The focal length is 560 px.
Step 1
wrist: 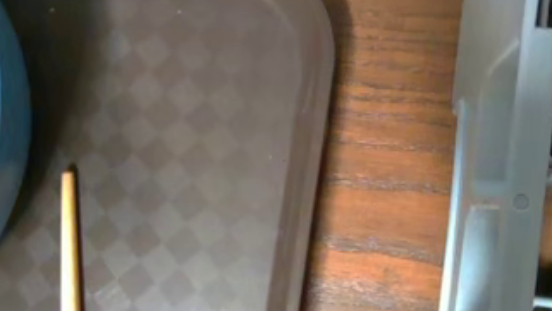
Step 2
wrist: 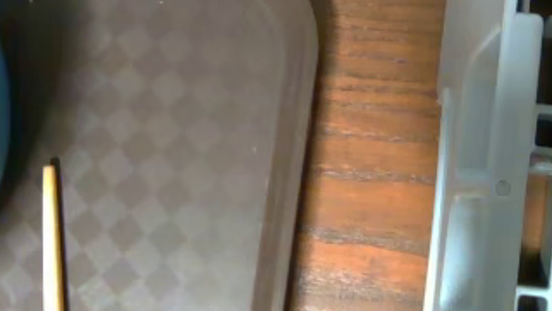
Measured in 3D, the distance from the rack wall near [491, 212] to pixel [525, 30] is 4 centimeters.
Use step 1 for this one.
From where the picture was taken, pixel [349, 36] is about 23 centimeters away.
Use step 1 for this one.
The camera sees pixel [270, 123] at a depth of 23 centimeters.
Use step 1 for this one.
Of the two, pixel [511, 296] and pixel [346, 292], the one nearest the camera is pixel [511, 296].
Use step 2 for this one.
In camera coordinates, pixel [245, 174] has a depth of 23 centimeters.
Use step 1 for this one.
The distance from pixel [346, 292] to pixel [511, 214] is 12 centimeters.
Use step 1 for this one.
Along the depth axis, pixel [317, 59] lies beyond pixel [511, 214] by 11 centimeters.
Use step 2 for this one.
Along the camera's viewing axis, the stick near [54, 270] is 24 centimeters out.
